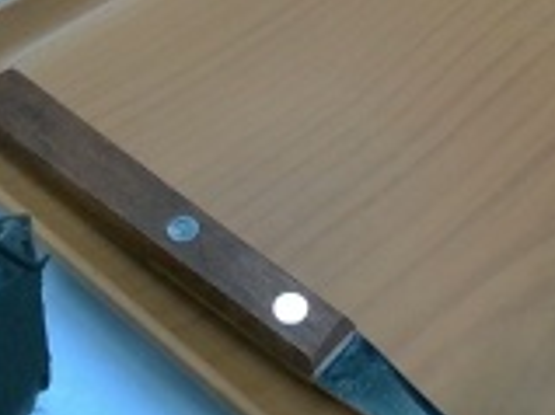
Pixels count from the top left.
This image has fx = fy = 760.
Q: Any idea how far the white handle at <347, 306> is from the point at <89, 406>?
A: not in view
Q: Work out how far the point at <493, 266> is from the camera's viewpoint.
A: 16.5 cm
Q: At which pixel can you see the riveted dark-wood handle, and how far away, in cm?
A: <165, 231>, 15.5 cm
